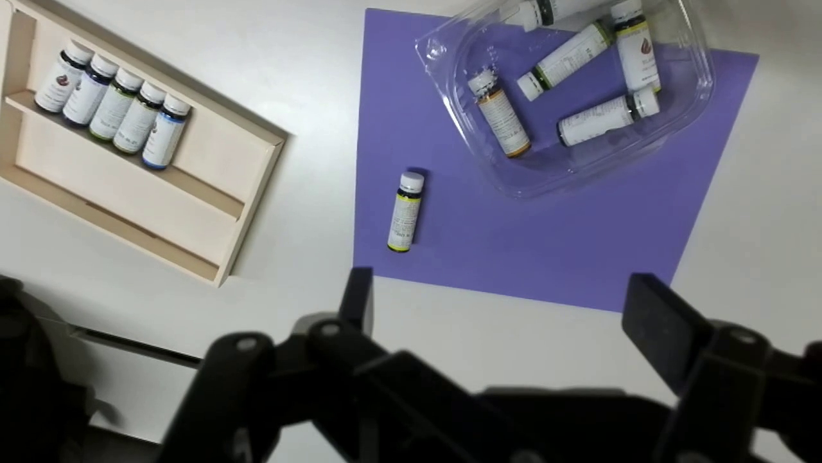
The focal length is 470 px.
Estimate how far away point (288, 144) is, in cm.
46.2
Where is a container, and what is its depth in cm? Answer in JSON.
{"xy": [562, 168], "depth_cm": 44.0}
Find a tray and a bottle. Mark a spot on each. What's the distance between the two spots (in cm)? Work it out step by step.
Tray: pixel (122, 183), depth ≈ 49.6 cm
Bottle: pixel (404, 219), depth ≈ 45.4 cm
Offset in the image plane ≈ 30.0 cm
Depth offset = 49.6 - 45.4 = 4.2 cm
Straight-line distance = √(offset in the image plane² + depth offset²) = √(30.0² + 4.2²) = 30.3 cm
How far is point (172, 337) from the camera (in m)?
0.58
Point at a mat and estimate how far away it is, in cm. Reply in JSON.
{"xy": [514, 244], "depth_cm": 47.9}
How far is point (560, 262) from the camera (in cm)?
48.3
